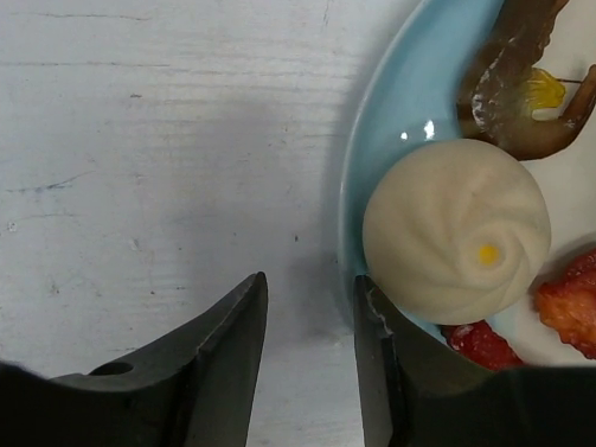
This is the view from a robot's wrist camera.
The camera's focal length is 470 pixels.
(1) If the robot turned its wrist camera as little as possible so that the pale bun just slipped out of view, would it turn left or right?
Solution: Left.
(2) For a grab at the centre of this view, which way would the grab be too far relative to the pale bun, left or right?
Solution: Left.
